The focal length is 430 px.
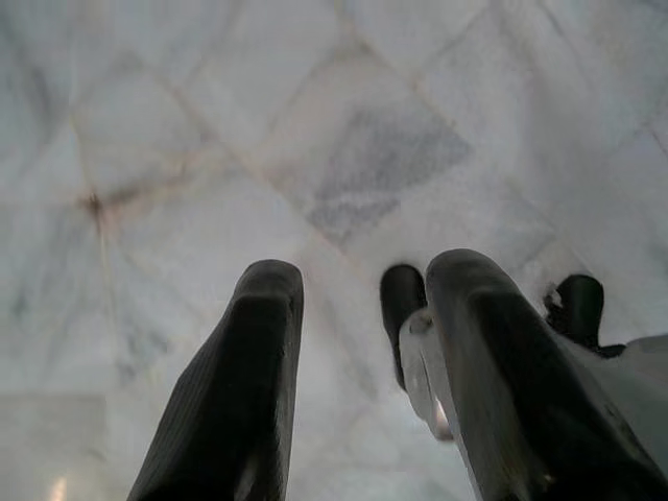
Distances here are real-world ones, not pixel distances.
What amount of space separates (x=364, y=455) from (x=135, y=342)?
0.41m

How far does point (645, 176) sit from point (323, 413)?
59.2 cm

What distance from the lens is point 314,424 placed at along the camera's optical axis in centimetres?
66.4

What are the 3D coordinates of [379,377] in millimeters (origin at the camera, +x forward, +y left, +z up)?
(649, -63, -197)

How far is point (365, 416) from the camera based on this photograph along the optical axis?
656 mm

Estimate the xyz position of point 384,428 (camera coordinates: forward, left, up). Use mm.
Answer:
(654, -72, -278)

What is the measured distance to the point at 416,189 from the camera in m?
0.63

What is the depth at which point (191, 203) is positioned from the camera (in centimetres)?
65.8

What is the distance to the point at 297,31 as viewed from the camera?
24.60 inches

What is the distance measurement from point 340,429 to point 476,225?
14.85 inches

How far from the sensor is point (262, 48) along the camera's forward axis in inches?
24.86

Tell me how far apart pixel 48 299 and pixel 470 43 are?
0.78 meters

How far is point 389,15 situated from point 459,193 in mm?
280

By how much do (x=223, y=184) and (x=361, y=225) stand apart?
222mm

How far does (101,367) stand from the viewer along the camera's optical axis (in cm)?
69.5

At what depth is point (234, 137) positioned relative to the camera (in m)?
0.64

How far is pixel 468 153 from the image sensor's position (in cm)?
61.8

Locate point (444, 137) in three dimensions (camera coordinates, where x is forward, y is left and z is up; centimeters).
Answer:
(61.9, -15.5, 16.5)
